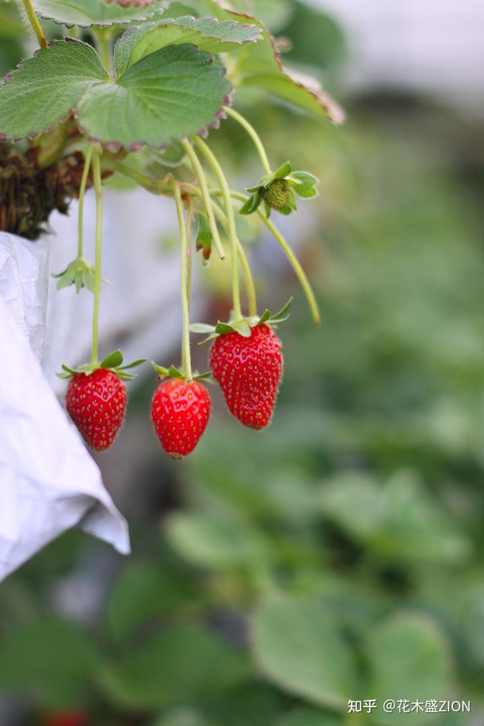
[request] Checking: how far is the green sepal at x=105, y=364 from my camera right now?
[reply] About 0.466 m
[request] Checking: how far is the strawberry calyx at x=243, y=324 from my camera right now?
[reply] About 0.472 m
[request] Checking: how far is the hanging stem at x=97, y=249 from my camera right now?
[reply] About 0.445 m
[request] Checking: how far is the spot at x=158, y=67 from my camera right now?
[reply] About 0.436 m
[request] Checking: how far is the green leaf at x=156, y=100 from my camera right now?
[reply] About 0.427 m
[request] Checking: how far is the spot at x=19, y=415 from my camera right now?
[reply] About 0.404 m
